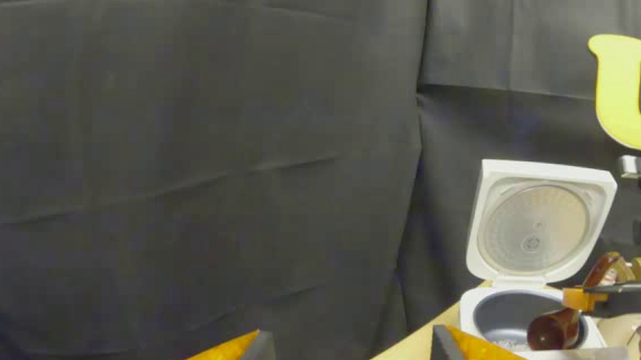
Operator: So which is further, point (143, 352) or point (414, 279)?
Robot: It's point (414, 279).
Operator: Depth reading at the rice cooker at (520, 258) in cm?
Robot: The camera is 59.4 cm from the rice cooker at (520, 258).
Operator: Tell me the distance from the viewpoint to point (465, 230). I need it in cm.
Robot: About 107.7 cm from the camera.
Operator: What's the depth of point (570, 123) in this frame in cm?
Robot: 81.5 cm.
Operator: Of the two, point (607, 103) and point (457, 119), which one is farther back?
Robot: That's point (457, 119).
